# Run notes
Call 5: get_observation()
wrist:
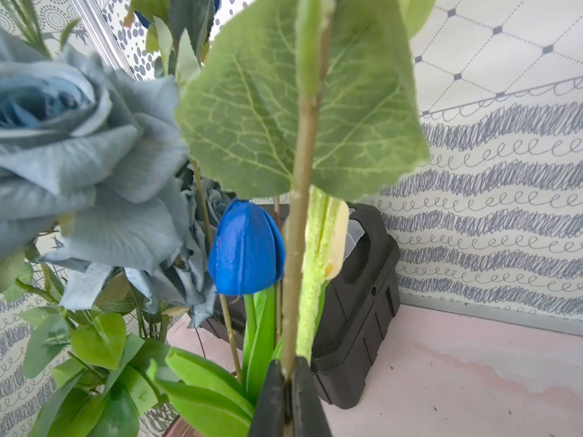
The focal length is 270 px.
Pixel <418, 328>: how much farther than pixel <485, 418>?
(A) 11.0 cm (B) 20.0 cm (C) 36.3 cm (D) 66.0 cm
(A)
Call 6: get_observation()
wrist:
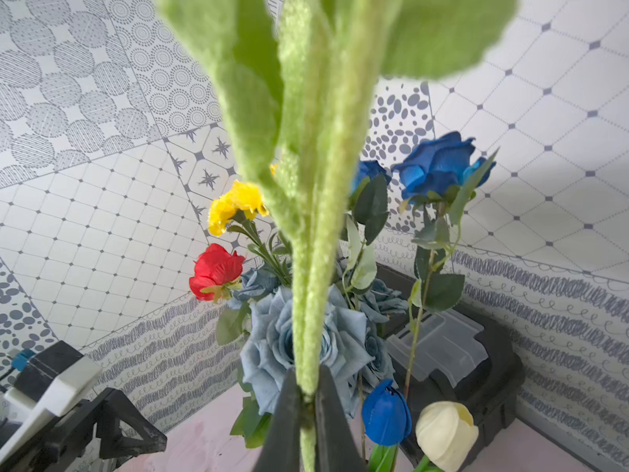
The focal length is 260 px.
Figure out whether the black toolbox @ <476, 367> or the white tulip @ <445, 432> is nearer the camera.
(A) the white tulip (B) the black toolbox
(A)
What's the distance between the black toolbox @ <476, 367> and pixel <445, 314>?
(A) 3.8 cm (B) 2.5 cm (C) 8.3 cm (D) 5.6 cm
(C)
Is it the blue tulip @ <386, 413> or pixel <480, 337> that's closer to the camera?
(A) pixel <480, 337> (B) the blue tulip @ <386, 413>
(B)
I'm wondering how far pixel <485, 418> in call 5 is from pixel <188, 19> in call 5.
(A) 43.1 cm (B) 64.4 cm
(A)
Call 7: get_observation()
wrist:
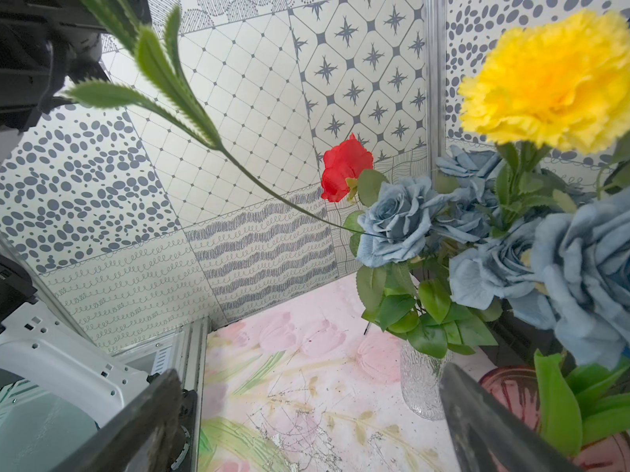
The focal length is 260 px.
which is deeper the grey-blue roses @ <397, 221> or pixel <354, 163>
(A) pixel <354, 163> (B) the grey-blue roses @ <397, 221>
(A)
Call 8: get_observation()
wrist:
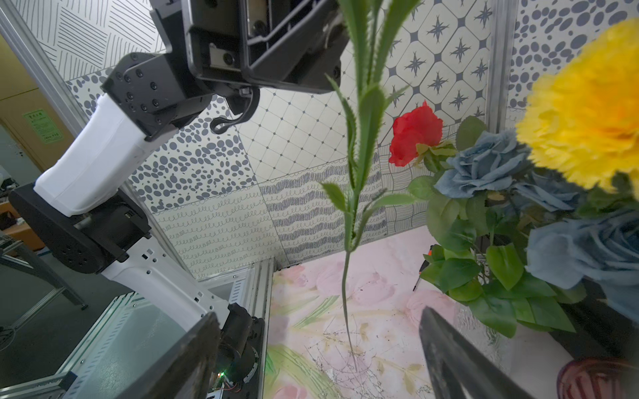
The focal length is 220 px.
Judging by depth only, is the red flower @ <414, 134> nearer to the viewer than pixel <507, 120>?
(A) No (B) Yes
(B)
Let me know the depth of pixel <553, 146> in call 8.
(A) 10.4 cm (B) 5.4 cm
(A)
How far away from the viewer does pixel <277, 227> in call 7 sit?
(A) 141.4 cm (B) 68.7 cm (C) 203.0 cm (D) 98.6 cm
(B)
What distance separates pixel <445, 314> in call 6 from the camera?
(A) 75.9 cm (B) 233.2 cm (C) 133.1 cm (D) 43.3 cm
(D)
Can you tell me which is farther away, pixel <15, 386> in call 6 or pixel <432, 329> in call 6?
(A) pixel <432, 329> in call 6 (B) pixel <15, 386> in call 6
(A)
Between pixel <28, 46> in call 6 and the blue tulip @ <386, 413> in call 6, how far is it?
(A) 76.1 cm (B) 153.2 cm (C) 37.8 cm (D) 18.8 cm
(A)
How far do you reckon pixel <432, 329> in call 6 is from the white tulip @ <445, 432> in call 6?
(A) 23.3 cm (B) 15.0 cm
(A)
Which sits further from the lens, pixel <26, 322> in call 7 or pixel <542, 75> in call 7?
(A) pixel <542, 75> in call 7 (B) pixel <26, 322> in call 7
(B)
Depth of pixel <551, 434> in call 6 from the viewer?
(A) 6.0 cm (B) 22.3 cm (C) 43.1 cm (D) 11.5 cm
(C)
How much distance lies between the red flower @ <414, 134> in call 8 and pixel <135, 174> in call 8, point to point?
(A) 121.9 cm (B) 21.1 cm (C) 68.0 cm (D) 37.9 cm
(C)
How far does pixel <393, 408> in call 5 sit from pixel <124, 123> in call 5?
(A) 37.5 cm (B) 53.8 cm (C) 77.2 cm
(A)
